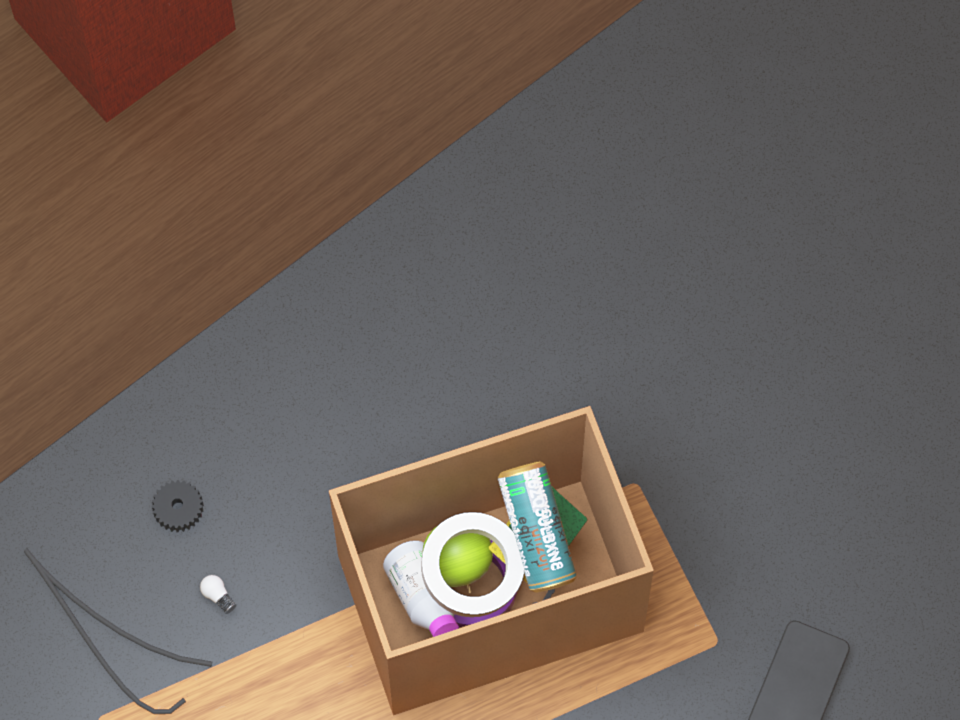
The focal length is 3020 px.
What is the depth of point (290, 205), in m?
4.45
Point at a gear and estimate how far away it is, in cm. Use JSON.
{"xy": [181, 514], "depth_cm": 347.3}
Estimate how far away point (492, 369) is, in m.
3.56
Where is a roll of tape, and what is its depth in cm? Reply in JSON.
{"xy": [441, 587], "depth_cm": 326.6}
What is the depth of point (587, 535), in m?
3.48
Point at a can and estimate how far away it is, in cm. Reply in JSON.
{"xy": [537, 527], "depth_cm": 324.2}
